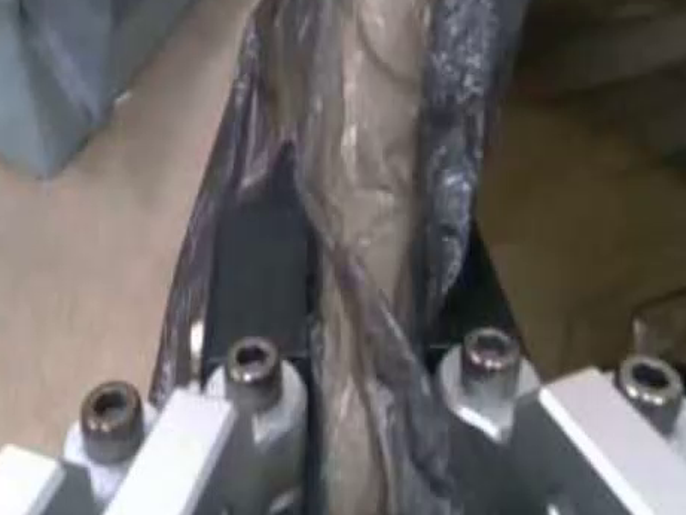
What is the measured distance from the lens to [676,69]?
0.244 m

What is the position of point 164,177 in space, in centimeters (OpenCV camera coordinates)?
(-19.6, -6.4, 78.7)

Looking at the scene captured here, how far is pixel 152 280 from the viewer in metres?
0.709

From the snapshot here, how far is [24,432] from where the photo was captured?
61.9cm

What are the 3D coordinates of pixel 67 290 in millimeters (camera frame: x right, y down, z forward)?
(-269, 25, 699)

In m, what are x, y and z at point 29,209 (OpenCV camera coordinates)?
(-0.338, -0.038, 0.761)

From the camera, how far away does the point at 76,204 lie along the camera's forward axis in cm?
76.4

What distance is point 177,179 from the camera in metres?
0.783

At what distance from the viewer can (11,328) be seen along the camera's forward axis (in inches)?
26.53

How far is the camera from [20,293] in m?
0.694

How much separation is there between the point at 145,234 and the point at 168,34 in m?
0.270

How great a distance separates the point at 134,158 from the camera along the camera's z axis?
2.633ft

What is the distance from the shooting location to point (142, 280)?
0.708 m
